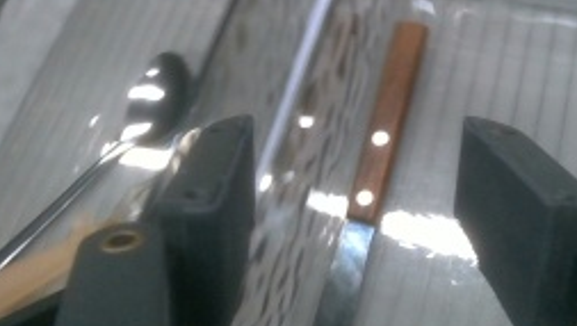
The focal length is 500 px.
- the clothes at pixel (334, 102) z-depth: Not visible.
